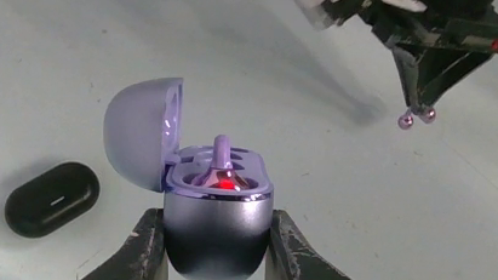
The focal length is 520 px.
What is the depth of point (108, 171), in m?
0.398
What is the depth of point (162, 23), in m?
0.472
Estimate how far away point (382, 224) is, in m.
0.423
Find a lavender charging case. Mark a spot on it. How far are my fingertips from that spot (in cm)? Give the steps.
Where the fingertips would meet: at (223, 222), depth ≈ 14.9 cm
Lavender charging case: at (216, 218), depth ≈ 12.0 cm
Forward = object depth - fingertip depth = 12.0 - 14.9 = -2.9 cm
Right of the fingertips ≈ -0.1 cm
Down from the fingertips ≈ -0.5 cm
Distance = sqrt(forward^2 + right^2 + down^2) = sqrt((-2.9)^2 + (-0.1)^2 + (-0.5)^2) = 2.9 cm
